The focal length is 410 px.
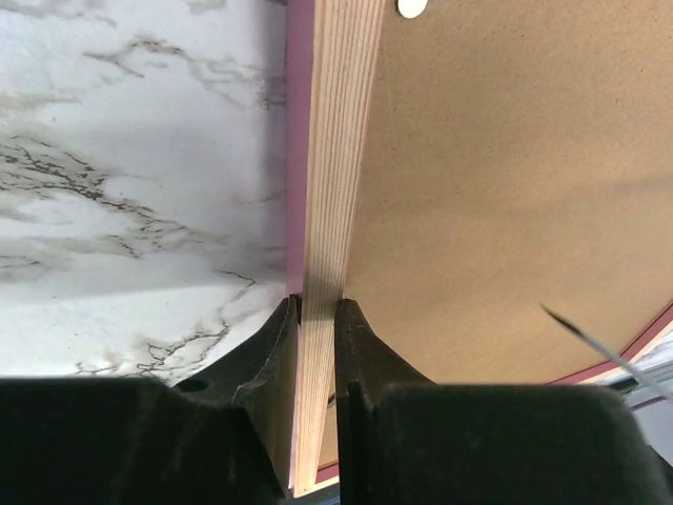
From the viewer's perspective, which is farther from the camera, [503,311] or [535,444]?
[503,311]

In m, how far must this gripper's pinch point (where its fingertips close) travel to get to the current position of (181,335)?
0.057

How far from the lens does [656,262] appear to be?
0.246 m

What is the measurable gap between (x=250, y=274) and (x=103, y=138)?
6.6 centimetres

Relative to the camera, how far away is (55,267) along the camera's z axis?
0.392ft

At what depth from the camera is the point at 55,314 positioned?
131 millimetres

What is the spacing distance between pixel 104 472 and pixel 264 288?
0.425 ft

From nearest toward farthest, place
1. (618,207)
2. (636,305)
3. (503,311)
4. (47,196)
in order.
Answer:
(47,196) → (618,207) → (503,311) → (636,305)

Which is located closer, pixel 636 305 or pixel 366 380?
pixel 366 380

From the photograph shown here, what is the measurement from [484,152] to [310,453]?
18.1 cm

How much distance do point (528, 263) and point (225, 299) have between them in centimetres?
13.9

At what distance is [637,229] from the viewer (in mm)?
211

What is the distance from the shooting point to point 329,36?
0.090m

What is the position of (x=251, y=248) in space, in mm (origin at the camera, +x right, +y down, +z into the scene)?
(-30, -3, 142)

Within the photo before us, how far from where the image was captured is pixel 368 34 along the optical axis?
0.301ft

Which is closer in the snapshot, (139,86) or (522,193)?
(139,86)

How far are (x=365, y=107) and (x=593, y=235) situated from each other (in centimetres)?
15.3

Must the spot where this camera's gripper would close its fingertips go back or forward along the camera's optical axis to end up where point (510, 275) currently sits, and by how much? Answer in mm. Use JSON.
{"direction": "forward", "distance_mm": 47}

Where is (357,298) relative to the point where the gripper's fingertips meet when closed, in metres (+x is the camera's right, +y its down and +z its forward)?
(0.014, -0.002, 0.018)

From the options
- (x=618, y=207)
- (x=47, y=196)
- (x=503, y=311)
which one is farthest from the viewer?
(x=503, y=311)

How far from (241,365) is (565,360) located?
0.292m

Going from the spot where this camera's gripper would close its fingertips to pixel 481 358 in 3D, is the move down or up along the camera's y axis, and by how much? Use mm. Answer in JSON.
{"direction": "down", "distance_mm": 42}

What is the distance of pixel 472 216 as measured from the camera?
15.8 centimetres

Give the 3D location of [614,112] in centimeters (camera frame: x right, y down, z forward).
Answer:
(9.9, -5.2, 14.6)

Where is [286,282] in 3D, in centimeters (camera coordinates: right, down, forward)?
(-2.1, 1.0, 16.0)

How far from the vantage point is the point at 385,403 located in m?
0.034

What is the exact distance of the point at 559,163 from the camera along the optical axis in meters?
0.155
